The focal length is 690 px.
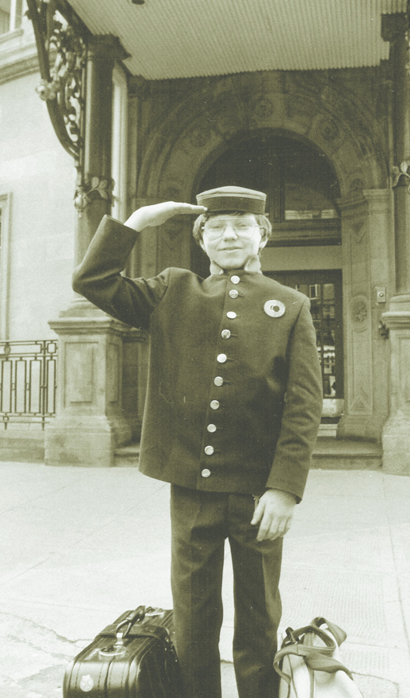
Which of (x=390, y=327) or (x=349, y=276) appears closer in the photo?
(x=390, y=327)

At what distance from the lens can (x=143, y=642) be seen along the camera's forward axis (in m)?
1.85

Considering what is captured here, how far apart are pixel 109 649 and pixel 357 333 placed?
25.7 ft

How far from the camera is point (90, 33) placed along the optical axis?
8518mm

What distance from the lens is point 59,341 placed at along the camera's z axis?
843cm

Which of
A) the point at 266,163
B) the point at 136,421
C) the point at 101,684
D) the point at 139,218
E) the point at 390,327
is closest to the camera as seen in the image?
the point at 101,684

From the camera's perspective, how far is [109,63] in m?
8.57

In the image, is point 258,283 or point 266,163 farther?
point 266,163

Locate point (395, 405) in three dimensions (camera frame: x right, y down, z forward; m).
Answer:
(2.10, 0.62, 7.57)

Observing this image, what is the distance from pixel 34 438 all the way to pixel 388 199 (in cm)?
550

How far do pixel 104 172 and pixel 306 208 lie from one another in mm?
3626

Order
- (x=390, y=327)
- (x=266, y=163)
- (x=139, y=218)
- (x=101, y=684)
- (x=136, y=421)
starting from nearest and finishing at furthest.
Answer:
(x=101, y=684)
(x=139, y=218)
(x=390, y=327)
(x=136, y=421)
(x=266, y=163)

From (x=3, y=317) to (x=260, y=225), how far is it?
9403 mm

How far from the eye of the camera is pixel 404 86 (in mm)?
7932

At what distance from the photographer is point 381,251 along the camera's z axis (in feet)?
29.6

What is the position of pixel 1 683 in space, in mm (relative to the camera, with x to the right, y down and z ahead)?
(-748, 1233, 2608)

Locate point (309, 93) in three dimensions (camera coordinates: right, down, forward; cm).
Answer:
(144, -352, 939)

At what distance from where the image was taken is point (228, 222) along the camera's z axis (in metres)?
2.05

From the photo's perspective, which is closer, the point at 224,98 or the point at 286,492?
the point at 286,492

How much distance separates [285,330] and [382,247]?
7.43 m

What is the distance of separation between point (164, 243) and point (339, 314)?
339 centimetres

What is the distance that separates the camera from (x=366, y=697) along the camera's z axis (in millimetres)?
2394

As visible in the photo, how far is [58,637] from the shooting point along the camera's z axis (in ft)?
9.86
